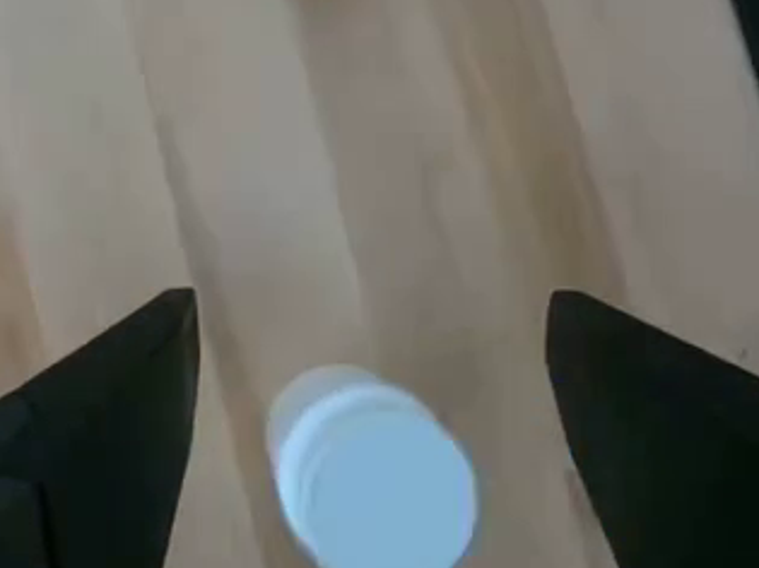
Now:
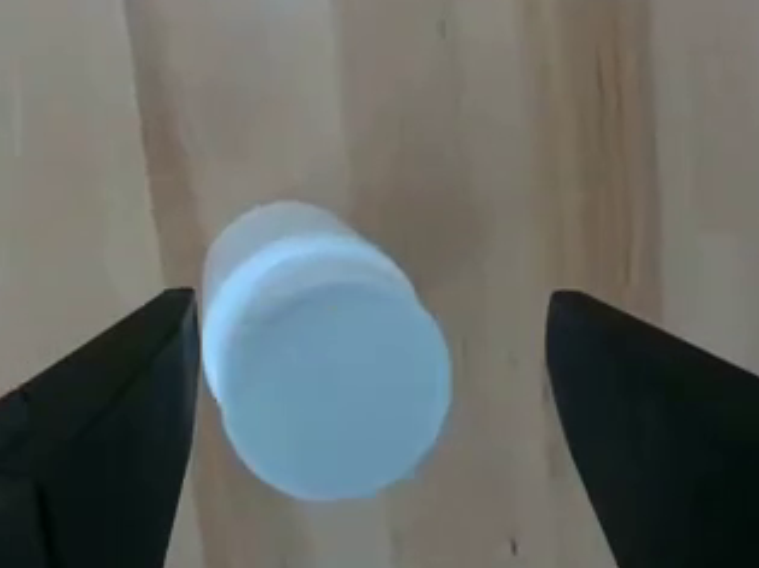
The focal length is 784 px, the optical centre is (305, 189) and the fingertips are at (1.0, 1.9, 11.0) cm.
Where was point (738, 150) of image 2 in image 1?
[689, 267]
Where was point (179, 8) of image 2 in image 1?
[221, 224]
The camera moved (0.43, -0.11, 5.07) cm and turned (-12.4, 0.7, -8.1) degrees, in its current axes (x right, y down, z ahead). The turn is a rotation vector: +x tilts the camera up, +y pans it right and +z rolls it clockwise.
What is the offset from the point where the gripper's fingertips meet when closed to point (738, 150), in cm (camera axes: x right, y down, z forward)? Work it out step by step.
In image 1: (689, 267)
Lens distortion: small
Corrected for the turn = (689, 267) rotated by (12.4, -0.7, 8.1) degrees = (672, 150)
Shift in x = 672 - 738 = -66 px
Pixels from centre = 672 - 305 = 367 px
Depth = (focal length × move right - pixels from centre × move ahead) / shift = (784 × 0.43 - 367 × 5.07) / (-66) = (337.12 - 1860.69) / (-66) = -1523.57 / (-66) = 23.1 cm
Right of the camera = (x - centre x) × depth / focal length = (738 - 305) × 23.1 / 784 = 12.8 cm
Down from the camera = (y - centre y) × depth / focal length = (150 - 189) × 23.1 / 784 = -1.1 cm
From the fingertips = (right, down, depth) - fingertips = (12.8, -1.1, 23.1) - (1.0, 1.9, 11.0) = (11.8, -3.0, 12.1) cm
Would closing now pinch that exact spot? no
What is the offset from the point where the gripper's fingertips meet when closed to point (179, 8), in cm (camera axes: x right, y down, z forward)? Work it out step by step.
In image 1: (221, 224)
Lens distortion: small
Corrected for the turn = (221, 224) rotated by (12.4, -0.7, 8.1) degrees = (218, 40)
Shift in x = 218 - 179 = 39 px
Pixels from centre = 218 - 305 = -87 px
Depth = (focal length × move right - pixels from centre × move ahead) / shift = (784 × 0.43 - (-87) × 5.07) / 39 = (337.12 - (-441.09)) / 39 = 778.21 / 39 = 20.0 cm
Right of the camera = (x - centre x) × depth / focal length = (179 - 305) × 20.0 / 784 = -3.2 cm
Down from the camera = (y - centre y) × depth / focal length = (8 - 189) × 20.0 / 784 = -4.6 cm
From the fingertips = (right, down, depth) - fingertips = (-3.2, -4.6, 20.0) - (1.0, 1.9, 11.0) = (-4.2, -6.5, 9.0) cm
Would closing now pinch that exact spot? no
